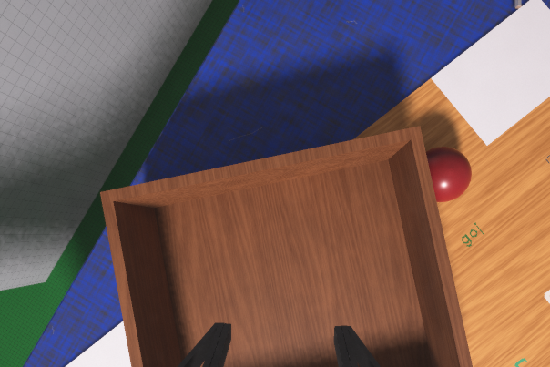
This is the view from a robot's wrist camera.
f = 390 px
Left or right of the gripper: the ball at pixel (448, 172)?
right

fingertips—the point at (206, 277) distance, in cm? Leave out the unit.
18.2

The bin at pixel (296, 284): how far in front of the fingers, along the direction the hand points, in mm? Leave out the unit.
160

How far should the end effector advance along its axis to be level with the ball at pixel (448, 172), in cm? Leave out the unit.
14.3

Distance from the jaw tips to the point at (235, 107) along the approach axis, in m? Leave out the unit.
0.204

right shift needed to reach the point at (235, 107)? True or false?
false

